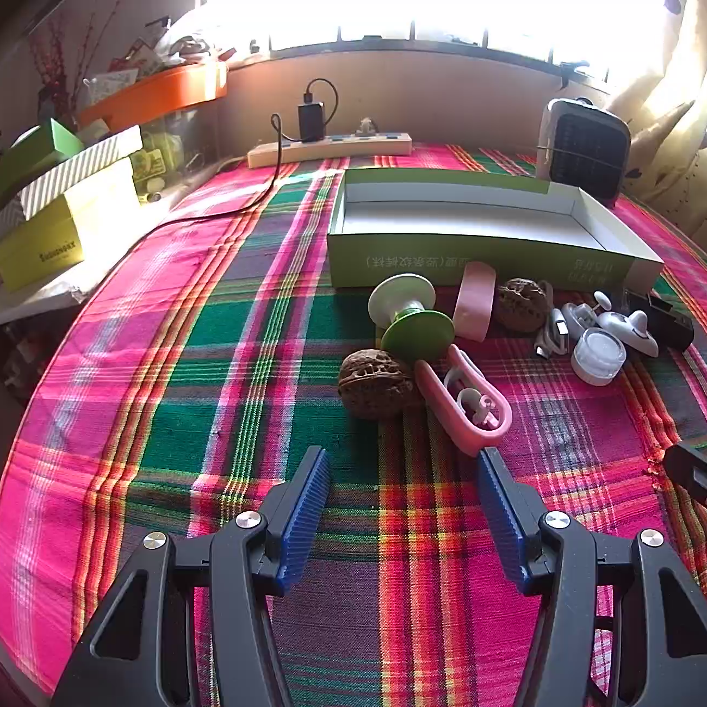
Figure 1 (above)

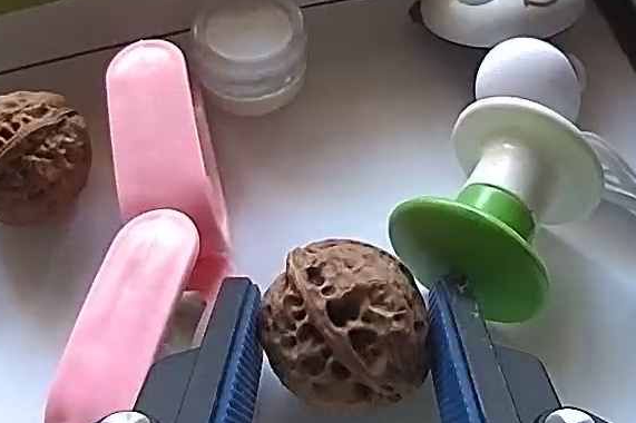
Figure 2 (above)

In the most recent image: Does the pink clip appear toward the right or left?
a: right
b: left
b: left
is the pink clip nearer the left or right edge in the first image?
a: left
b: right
b: right
